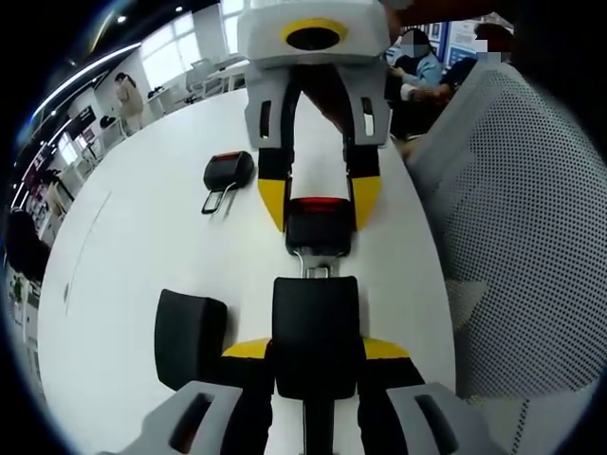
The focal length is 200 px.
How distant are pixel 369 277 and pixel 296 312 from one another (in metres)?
0.071

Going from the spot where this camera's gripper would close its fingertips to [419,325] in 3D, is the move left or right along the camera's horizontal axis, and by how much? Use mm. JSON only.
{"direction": "right", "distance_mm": 78}

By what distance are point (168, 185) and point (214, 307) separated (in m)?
0.225

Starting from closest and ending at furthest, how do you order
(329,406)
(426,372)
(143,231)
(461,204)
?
1. (329,406)
2. (426,372)
3. (461,204)
4. (143,231)

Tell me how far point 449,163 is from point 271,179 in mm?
185

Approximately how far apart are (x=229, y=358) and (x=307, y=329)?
0.043 m

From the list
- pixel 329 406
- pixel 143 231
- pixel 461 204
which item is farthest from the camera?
pixel 143 231

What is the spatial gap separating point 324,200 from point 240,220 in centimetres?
8.6

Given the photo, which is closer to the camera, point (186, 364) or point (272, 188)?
point (186, 364)

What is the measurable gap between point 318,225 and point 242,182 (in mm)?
115

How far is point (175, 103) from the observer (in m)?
2.597

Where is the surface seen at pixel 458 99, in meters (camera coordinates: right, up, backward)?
(0.157, 0.152, -0.132)

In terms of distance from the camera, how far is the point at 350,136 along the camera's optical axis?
0.133 m

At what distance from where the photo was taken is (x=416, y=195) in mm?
191

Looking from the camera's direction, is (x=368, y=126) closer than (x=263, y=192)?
Yes

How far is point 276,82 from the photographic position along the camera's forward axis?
11.1 centimetres

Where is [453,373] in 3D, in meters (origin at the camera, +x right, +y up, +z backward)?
(0.110, -0.103, -0.102)

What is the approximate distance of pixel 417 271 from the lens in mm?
150

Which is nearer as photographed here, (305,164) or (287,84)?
(287,84)

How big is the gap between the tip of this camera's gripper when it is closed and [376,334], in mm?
45

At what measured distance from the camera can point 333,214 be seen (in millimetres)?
157

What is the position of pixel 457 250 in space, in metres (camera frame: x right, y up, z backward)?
(0.147, -0.010, -0.166)

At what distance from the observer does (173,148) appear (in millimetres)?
305

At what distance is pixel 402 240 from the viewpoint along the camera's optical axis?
165mm

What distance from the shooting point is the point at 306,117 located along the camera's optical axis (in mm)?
298

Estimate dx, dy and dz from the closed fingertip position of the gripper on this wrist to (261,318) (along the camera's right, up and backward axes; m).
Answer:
(-0.041, 0.000, -0.024)

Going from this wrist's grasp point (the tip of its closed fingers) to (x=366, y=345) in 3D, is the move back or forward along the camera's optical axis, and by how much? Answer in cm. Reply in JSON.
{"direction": "back", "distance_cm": 2.2}
